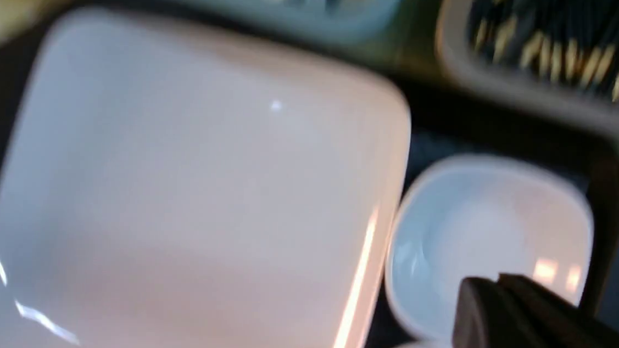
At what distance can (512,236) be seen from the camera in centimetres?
32.0

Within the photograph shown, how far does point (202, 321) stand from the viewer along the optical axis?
31.8 cm

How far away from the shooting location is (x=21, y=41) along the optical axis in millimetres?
302

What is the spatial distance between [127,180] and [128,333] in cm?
9.6

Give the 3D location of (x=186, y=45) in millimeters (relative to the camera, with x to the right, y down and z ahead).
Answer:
(-76, -79, 310)

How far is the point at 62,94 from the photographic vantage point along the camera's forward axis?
31.1 centimetres

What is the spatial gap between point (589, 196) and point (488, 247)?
3.05 inches

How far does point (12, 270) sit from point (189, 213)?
0.113 metres

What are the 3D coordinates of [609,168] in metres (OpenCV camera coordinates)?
(0.195, -0.003, 0.323)

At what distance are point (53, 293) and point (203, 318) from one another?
3.67 inches

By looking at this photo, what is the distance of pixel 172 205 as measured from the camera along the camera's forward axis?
31.6 cm

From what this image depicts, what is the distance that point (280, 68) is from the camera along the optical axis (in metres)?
0.313

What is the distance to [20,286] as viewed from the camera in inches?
12.22

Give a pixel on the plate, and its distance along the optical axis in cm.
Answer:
(189,196), 31.6 cm

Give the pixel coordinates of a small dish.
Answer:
(480,223)

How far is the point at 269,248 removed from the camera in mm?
320
